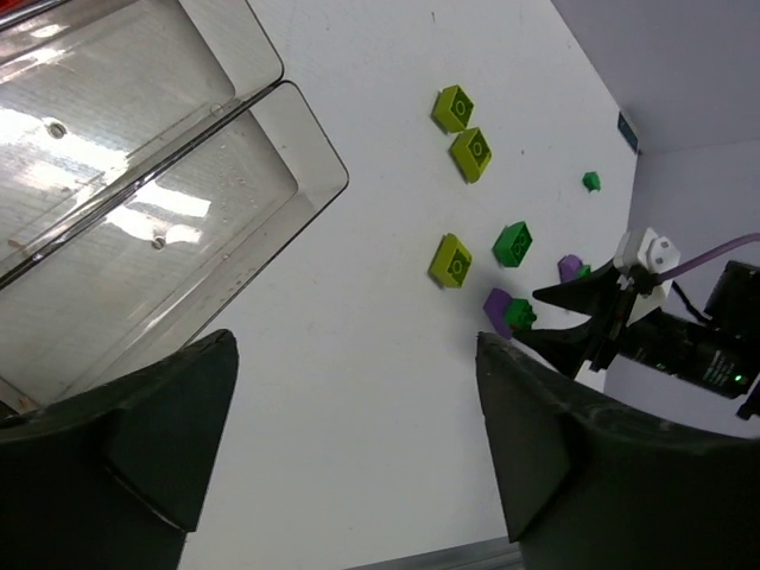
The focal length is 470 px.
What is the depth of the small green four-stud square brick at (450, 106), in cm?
47.0
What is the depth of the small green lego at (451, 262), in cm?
47.0
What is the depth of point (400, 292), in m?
0.45
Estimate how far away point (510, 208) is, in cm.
57.2
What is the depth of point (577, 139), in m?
0.69
